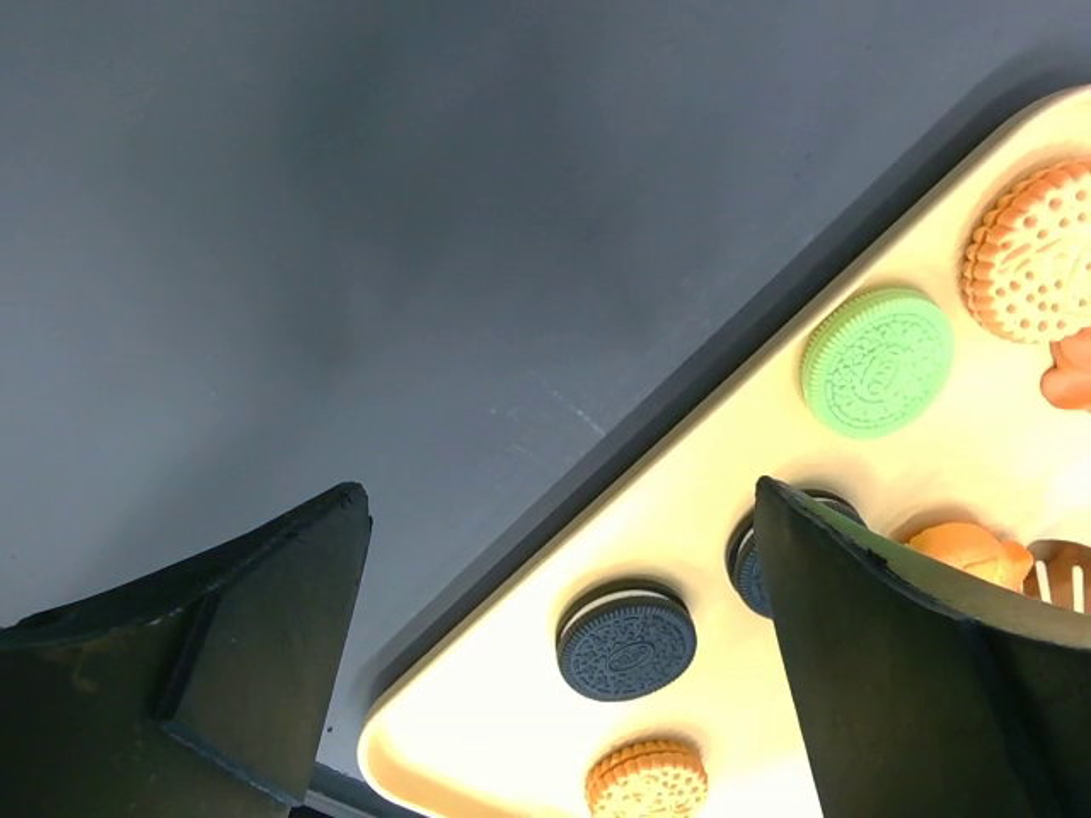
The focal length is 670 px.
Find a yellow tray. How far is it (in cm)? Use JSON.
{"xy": [483, 733], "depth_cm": 23.9}
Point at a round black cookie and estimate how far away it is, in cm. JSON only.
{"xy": [626, 643], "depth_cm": 21.2}
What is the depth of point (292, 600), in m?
0.108
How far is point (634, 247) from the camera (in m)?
0.169
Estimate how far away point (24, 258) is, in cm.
14.8
